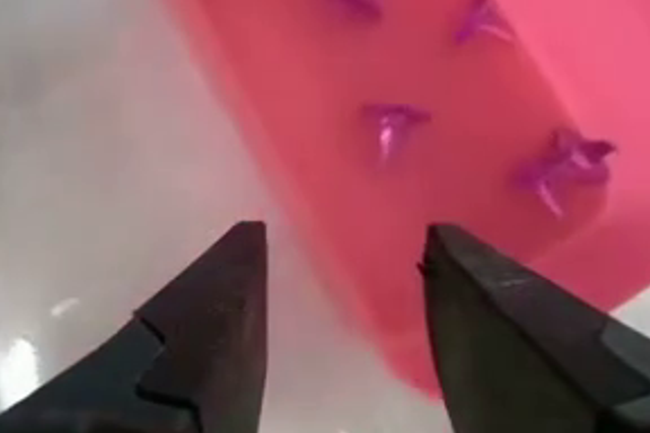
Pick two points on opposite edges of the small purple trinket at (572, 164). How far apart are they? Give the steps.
Physical size ≈ 2.7 cm
Edge pixels: (539, 198), (597, 140)
Size in pixels = sqrt((597 - 539)^2 + (198 - 140)^2) = 82 px
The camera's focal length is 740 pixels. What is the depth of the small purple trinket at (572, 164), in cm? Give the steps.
Distance from the camera = focal length * physical size / size in pixels = 740 * 2.7 / 82 = 24.4 cm
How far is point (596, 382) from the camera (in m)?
0.063
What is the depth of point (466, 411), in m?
0.089
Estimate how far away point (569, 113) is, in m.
0.260
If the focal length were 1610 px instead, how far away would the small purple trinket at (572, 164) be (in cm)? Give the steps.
Distance from the camera = focal length * physical size / size in pixels = 1610 * 2.7 / 82 = 53.0 cm
